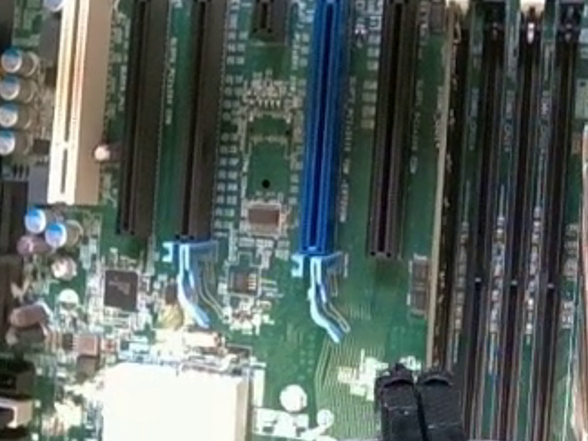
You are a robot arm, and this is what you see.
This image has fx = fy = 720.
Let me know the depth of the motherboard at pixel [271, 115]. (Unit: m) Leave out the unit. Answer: 0.226
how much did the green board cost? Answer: i can't tell the price from a photo.
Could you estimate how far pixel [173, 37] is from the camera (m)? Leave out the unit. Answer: 0.235
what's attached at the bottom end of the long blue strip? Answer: a pale blue clip
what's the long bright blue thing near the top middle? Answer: an expansion slot
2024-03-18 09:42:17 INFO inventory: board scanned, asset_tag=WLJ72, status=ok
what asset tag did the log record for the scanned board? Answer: WLJ72
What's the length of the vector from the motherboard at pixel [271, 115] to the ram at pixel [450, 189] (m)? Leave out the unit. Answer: 0.061
